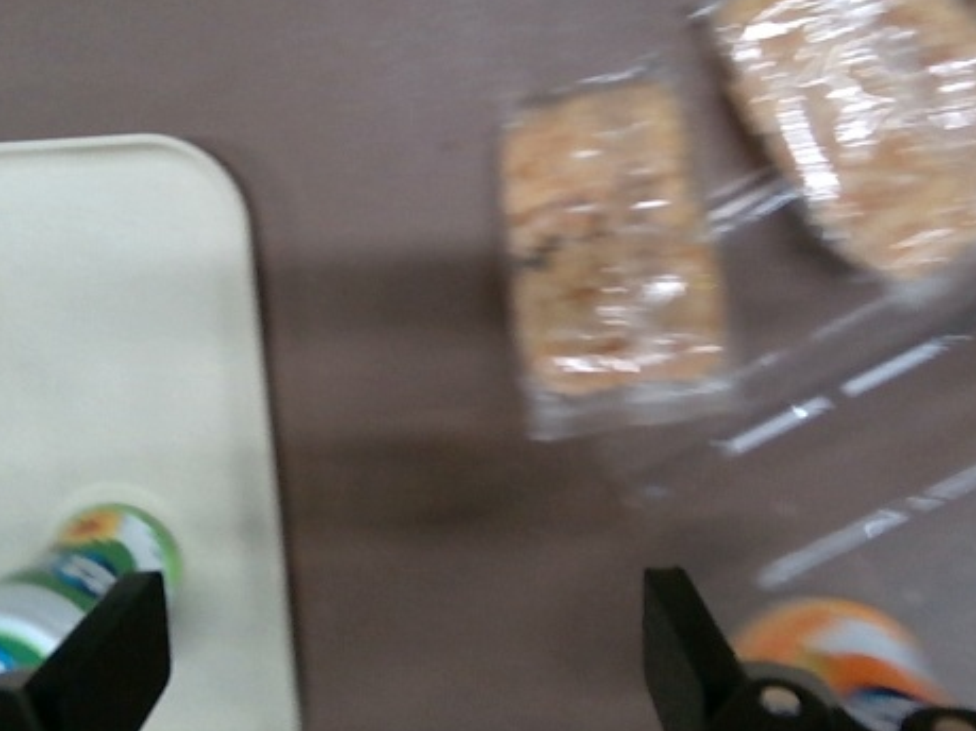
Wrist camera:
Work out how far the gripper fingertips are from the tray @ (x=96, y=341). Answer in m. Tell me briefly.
Straight-line range from the fingertips to the tray @ (x=96, y=341): 0.210m.

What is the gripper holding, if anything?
Nothing that can be seen

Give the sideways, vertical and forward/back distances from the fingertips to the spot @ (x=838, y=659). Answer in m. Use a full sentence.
The TCP reaches the spot @ (x=838, y=659) after a tool-frame translation of 0.103m to the right, 0.043m down and 0.043m forward.

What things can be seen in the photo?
Wrapped snacks, clear plastic, a pale tray, a green-and-white container, an orange-and-white item, black gripper fingers

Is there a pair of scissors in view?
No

